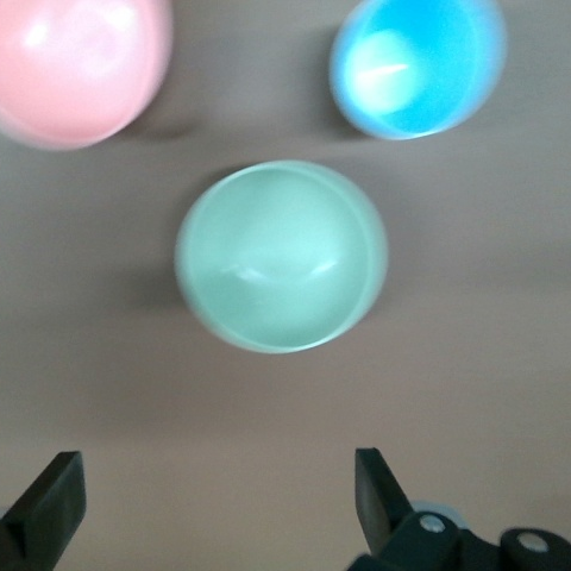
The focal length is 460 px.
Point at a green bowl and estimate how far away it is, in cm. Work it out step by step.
Pixel: (281, 255)
Edge pixels: (246, 168), (316, 344)
Size in pixels = sqrt((316 - 246)^2 + (344 - 168)^2) = 189 px
Actual size: about 13.0 cm
Depth = focal length * actual size / size in pixels = 460 * 13.0 / 189 = 31.6 cm
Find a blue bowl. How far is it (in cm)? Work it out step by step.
Pixel: (416, 64)
Edge pixels: (330, 69), (501, 69)
Size in pixels = 501 - 330 = 171 px
Actual size: about 11.4 cm
Depth = focal length * actual size / size in pixels = 460 * 11.4 / 171 = 30.7 cm
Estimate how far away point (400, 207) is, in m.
0.343
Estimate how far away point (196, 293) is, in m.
0.338
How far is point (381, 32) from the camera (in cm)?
28.7
